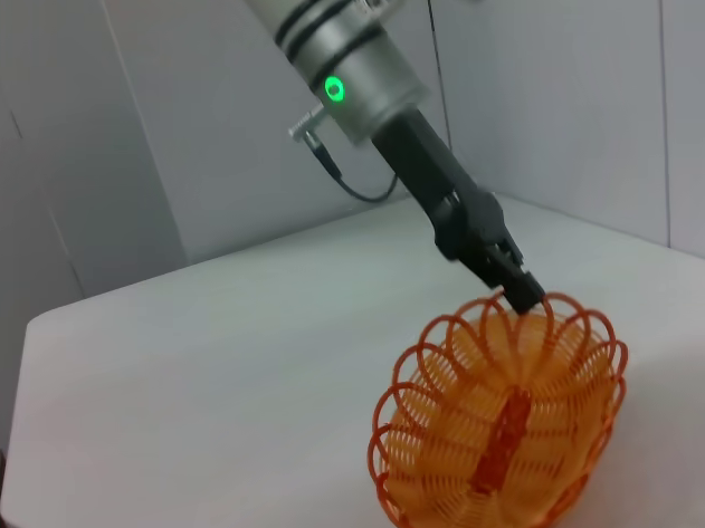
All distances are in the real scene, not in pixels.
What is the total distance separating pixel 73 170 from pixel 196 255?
1.117 feet

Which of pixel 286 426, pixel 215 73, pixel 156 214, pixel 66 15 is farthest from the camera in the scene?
pixel 156 214

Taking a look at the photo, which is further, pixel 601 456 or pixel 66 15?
pixel 66 15

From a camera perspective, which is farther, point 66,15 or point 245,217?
point 66,15

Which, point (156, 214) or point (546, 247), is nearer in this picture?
point (546, 247)

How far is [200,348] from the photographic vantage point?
2.139ft

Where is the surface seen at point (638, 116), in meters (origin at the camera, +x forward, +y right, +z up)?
(0.626, 0.263, 0.136)

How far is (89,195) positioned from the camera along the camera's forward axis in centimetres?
113.0

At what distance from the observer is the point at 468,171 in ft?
3.165

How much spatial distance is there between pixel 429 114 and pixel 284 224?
0.855 ft

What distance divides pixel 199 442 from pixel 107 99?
76.4 cm

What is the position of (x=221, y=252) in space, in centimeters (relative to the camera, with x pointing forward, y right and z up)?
(92.4, -17.8, 1.5)

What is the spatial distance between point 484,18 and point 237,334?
47.4 cm

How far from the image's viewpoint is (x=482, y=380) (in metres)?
0.425

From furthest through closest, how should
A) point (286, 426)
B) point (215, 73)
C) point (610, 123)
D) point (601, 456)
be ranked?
point (215, 73)
point (610, 123)
point (286, 426)
point (601, 456)

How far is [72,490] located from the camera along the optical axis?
48.1cm

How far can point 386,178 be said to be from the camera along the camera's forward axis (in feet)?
3.185

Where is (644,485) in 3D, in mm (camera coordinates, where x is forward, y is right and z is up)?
(371, 159, -121)

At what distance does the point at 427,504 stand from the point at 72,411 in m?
0.361

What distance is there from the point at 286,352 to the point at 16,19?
2.456ft

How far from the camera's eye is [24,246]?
112.2cm

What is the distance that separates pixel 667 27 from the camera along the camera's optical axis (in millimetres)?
564

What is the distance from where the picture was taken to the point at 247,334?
66.2cm
